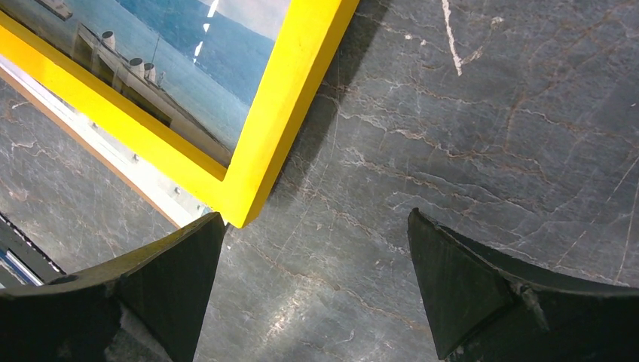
> Tell me which of pixel column 38, row 95 and pixel column 328, row 136 is more distant from the lens.
Pixel column 38, row 95
> Which of pixel column 576, row 140 or pixel column 191, row 179 is the shorter distance from the camera?
Pixel column 576, row 140
> which is deeper pixel column 477, row 335 or pixel column 75, row 64
Pixel column 75, row 64
> Tell me how far into the scene pixel column 102, row 287 sits, measured from the camera. No need to be exact. Don't use digits.
Sixty-seven millimetres
> What's the straight distance from pixel column 102, row 287 over to pixel column 328, row 136? No need to be exact. Don't use digits.
One hundred twenty-eight millimetres
> Estimate, in the real 3D scene, the distance from pixel column 191, row 179 to pixel column 38, row 95. No need to be exact. Don't use digits.
One hundred seventy-four millimetres
